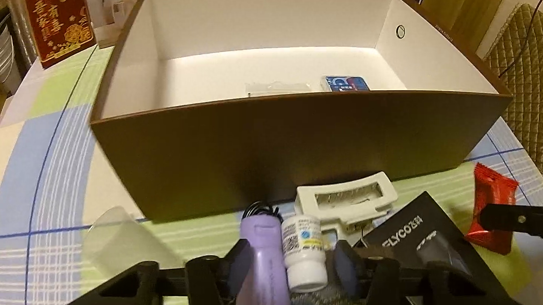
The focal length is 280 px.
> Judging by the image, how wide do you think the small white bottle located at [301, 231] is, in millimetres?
roughly 25 millimetres
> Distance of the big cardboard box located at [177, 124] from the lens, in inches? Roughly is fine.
I'd estimate 5 inches.
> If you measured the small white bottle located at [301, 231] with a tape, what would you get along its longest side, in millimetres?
I'd guess 51 millimetres.
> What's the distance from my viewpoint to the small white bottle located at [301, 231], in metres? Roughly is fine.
It's about 0.18 metres away.
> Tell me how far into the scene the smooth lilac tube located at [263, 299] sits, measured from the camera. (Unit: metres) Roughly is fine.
Maybe 0.16 metres.
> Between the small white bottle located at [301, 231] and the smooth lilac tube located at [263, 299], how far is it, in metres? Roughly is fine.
I'd say 0.05 metres.
